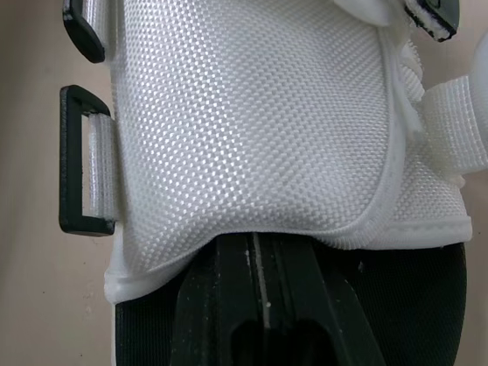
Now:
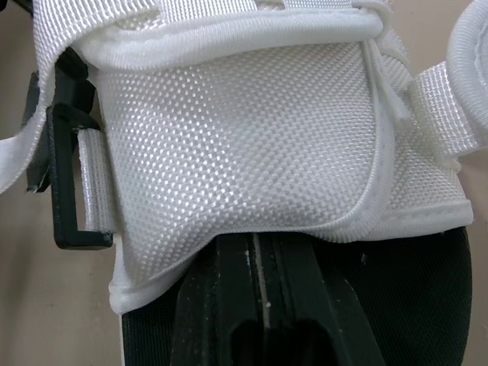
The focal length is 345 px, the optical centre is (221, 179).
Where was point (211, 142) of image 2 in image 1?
[224, 138]
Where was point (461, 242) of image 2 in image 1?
[458, 258]
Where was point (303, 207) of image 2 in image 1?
[310, 212]
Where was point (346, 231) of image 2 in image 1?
[348, 239]
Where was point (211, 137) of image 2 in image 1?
[224, 134]
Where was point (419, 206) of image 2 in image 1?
[422, 220]
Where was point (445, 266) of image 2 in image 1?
[441, 280]
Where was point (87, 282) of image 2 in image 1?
[81, 270]
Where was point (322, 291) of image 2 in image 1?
on the gripper
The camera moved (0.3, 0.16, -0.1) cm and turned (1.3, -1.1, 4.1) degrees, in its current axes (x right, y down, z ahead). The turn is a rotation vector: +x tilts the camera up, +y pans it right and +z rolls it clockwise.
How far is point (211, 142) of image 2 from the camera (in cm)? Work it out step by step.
Match in image 1: (224, 138)
Lens distortion: small
Without the rotation = (224, 138) rotated by (-1.3, 1.1, -4.1) degrees = (228, 146)
Disparity in x = 228 − 211 = 17 px
Pixels from centre = 228 − 221 = 7 px
Depth = (focal length × move right − pixels from centre × move ahead) ÷ disparity = (345 × 0.3 − 7 × (-0.1)) ÷ 17 = (103.5 − (-0.7)) ÷ 17 = 104.2 ÷ 17 = 6.1 cm
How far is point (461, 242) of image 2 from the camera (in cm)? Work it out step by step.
Match in image 1: (458, 258)
Lens distortion: small
Without the rotation = (458, 258) rotated by (-1.3, 1.1, -4.1) degrees = (475, 250)
Disparity in x = 475 − 461 = 14 px
Pixels from centre = 475 − 221 = 254 px
Depth = (focal length × move right − pixels from centre × move ahead) ÷ disparity = (345 × 0.3 − 254 × (-0.1)) ÷ 14 = (103.5 − (-25.4)) ÷ 14 = 128.9 ÷ 14 = 9.2 cm
